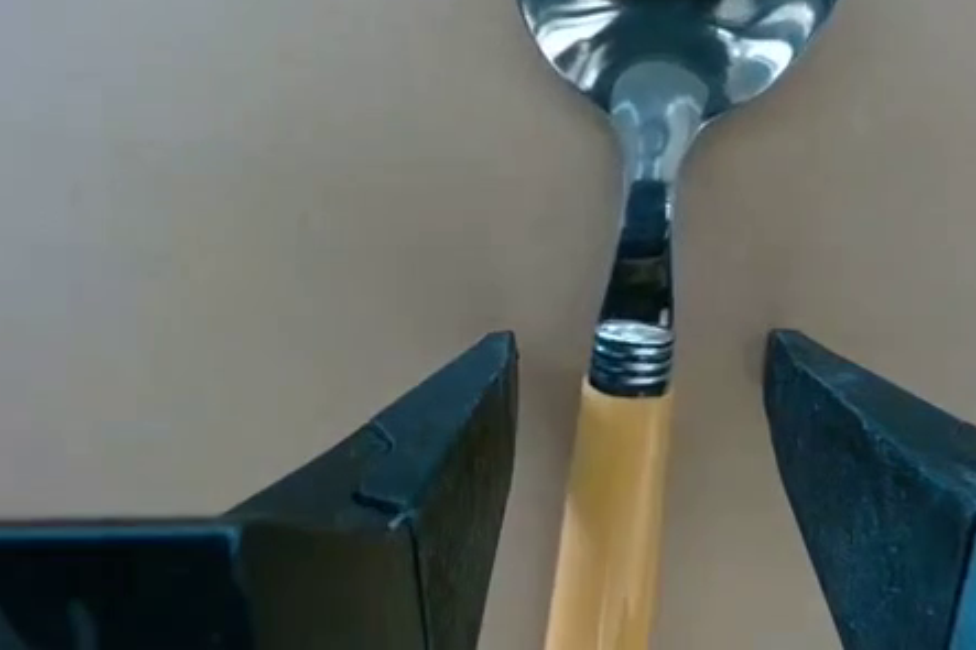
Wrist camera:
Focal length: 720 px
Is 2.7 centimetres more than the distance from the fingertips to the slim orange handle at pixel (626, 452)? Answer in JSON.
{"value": true}
